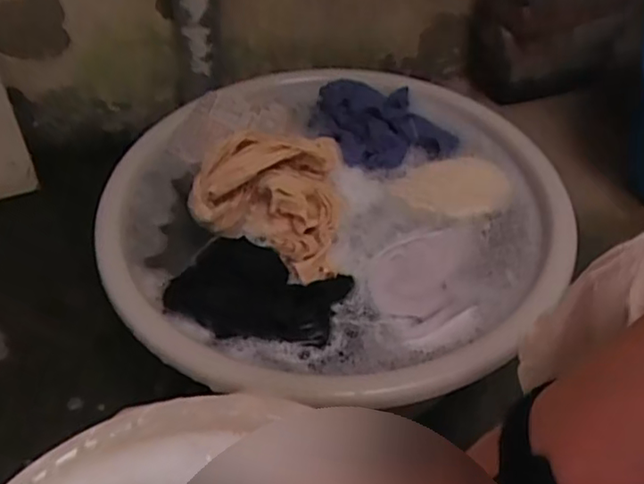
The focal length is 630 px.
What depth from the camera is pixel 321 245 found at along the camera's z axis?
0.646 m

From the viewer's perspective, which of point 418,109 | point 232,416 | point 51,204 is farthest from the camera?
point 51,204

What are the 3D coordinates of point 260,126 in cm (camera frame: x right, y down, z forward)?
(-7.6, -14.3, 77.5)

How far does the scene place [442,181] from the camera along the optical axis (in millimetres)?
720

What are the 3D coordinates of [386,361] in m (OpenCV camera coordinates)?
(0.057, 0.106, 0.555)

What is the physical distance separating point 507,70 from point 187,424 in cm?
95.1

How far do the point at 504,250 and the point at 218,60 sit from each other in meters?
0.569

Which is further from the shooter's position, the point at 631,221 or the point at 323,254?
the point at 631,221

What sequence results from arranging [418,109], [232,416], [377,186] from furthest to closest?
[418,109] > [377,186] > [232,416]

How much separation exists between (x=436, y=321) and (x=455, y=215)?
152mm

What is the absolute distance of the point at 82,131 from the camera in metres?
1.000

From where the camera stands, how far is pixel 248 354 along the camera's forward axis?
0.552 m

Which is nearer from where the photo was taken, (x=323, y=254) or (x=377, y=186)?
(x=323, y=254)

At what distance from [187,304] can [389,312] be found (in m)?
0.188

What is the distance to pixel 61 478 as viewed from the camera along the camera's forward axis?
0.424m

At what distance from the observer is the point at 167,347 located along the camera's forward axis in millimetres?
539

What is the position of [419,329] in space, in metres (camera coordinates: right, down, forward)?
(0.090, 0.081, 0.579)

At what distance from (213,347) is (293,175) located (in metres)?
0.223

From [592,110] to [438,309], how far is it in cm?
98.5

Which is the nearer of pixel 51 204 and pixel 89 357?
pixel 89 357

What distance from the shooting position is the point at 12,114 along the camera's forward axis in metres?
0.906

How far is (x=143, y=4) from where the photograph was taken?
0.915 metres

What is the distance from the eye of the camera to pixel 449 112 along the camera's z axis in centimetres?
79.3
